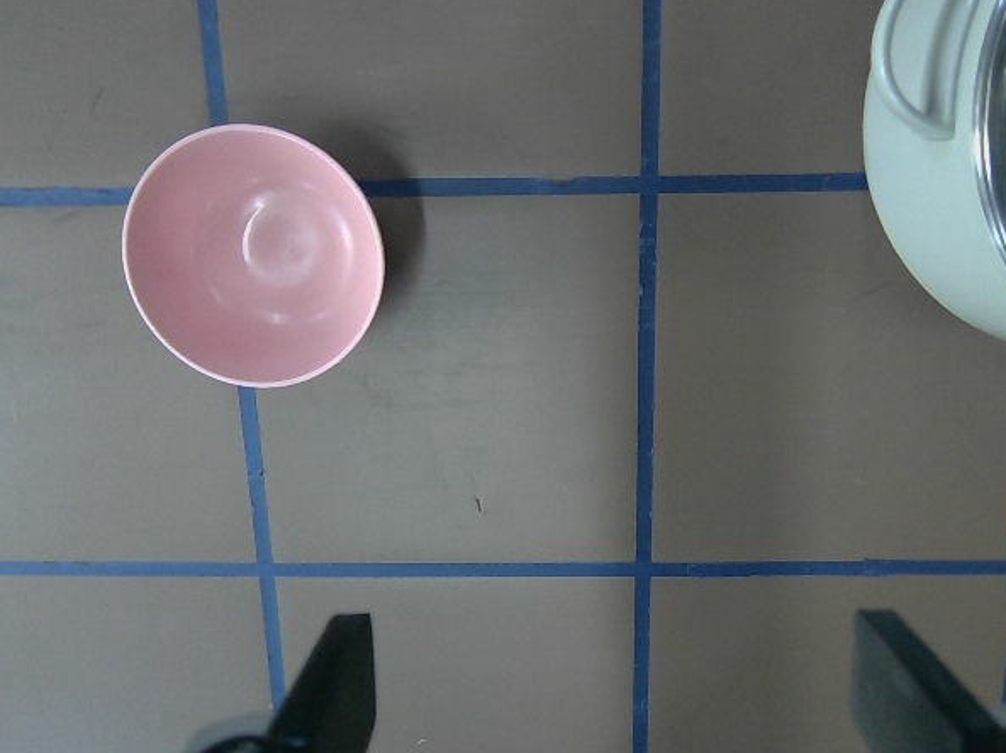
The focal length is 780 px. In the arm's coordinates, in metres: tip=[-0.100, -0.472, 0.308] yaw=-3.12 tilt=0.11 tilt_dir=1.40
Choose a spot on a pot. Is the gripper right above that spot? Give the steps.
Pot: at (974, 109)
Spot straight below the gripper: (579, 337)
Gap right in the picture ~ 0.153 m
Gap up in the picture ~ 0.117 m
Picture right, in the arm's axes = (cos(yaw), sin(yaw)) = (cos(-3.12), sin(-3.12)) = (-1.000, -0.022)
Picture up, in the arm's axes = (-sin(yaw), cos(yaw)) = (0.022, -1.000)
Move = gap right * picture right + gap up * picture up = 0.153 * (-1.000, -0.022) + 0.117 * (0.022, -1.000) = (-0.150, -0.120) m
Goal = tip + move = (-0.100, -0.472) + (-0.150, -0.120) = (-0.250, -0.592) m
Distance to move = sqrt((-0.150)**2 + (-0.120)**2) = 0.192 m
Lined up (within 0.02 m)? 0.192 >= 0.02, so no
